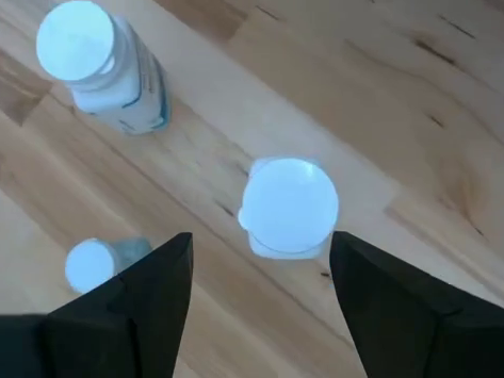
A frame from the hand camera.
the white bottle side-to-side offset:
0.5 inches right
